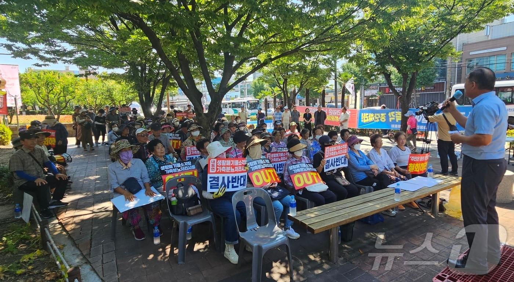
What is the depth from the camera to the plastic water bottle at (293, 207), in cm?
366.0
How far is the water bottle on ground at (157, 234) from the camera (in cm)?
419.9
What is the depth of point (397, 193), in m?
4.203
